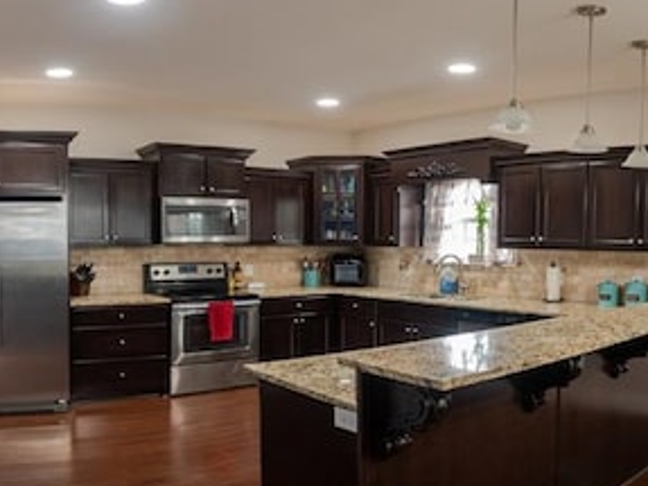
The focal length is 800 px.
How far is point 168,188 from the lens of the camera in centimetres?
708

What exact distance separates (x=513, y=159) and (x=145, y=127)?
330 centimetres

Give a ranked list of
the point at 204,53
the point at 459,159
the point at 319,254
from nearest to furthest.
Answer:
1. the point at 204,53
2. the point at 459,159
3. the point at 319,254

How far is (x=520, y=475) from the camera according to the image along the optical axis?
327 cm

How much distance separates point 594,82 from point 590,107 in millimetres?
513

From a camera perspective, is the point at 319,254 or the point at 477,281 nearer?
the point at 477,281

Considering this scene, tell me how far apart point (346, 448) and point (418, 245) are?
469 cm

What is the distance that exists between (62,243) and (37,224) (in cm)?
21

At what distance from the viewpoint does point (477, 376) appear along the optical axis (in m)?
2.46

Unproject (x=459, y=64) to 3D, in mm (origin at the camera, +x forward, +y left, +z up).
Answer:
(5161, -885, 1156)

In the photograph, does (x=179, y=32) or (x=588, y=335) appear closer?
(x=588, y=335)

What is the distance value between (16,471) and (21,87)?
3.21 meters

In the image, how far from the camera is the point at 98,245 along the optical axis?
696 cm

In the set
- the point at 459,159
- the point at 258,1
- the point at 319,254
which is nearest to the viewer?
the point at 258,1

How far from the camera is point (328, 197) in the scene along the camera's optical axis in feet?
25.9

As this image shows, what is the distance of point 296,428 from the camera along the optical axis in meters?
3.13

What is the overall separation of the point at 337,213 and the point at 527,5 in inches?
165

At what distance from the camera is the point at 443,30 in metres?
4.38

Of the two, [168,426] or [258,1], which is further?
[168,426]

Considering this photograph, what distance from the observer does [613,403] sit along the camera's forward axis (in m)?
3.92

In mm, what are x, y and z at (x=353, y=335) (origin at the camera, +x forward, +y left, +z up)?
(7462, -285, -869)

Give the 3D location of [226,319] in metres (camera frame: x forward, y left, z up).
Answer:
(6.87, 0.80, -0.65)

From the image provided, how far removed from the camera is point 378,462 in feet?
8.95
